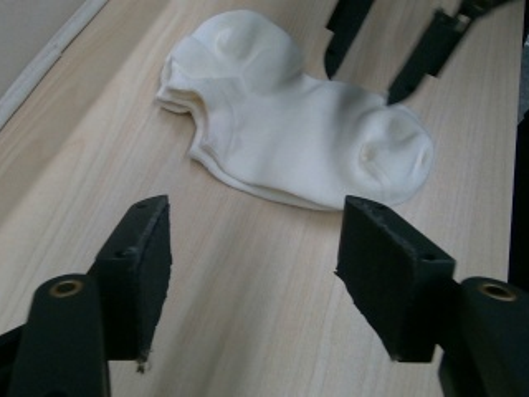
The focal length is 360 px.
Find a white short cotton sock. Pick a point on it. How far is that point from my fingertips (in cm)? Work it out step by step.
Where the fingertips would meet: at (255, 222), depth ≈ 11.4 cm
White short cotton sock: at (303, 141), depth ≈ 20.5 cm
Ahead = object depth − fingertip depth = 20.5 − 11.4 = 9.1 cm
Right of the fingertips ≈ 3.5 cm
Down from the fingertips ≈ -4.0 cm
Straight-line distance = √(ahead² + right² + down²) = √(9.1² + 3.5² + (-4.0)²) = 10.5 cm
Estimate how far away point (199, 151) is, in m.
0.20
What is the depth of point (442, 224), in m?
0.19
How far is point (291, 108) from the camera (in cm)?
21.4
